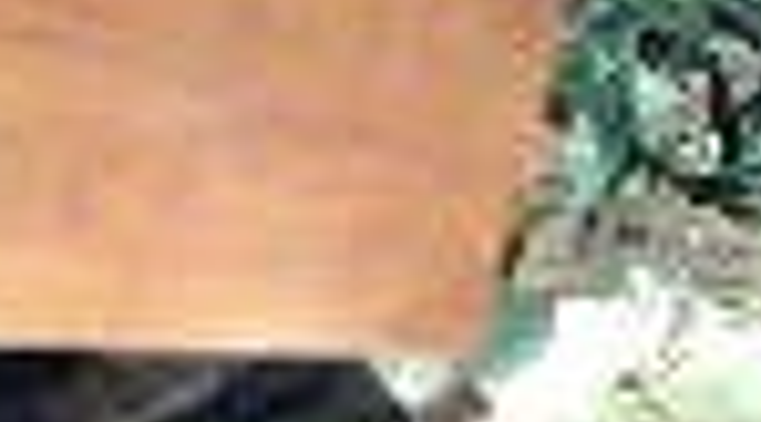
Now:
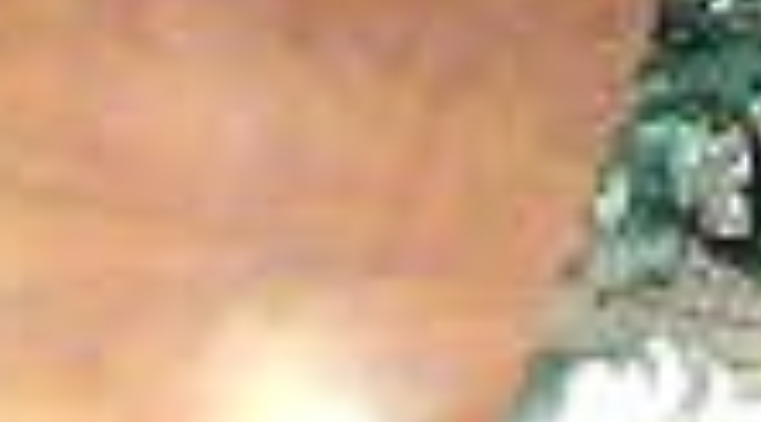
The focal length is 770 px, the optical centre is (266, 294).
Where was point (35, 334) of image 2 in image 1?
[23, 180]
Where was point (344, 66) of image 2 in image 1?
out of view
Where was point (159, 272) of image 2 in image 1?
[135, 127]
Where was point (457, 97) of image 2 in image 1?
out of view
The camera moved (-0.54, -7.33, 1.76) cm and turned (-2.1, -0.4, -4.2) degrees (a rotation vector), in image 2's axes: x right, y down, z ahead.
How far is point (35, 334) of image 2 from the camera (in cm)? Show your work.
Match in image 1: (23, 180)
Lens distortion: small
With the camera's turn undone = (23, 180) rotated by (2.1, 0.4, 4.2) degrees = (37, 134)
Shift in y = 134 − 334 = -200 px
Pixels from centre = 134 − 294 = -160 px
Depth = (focal length × move down − pixels from centre × move ahead) / shift = (770 × (-7.33) − (-160) × 1.76) / (-200) = (-5644.1 − (-281.6)) / (-200) = -5362.5 / (-200) = 26.8 cm
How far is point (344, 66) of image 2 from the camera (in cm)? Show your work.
Match in image 1: out of view, so can't triangulate
Depth ≈ 29.4 cm
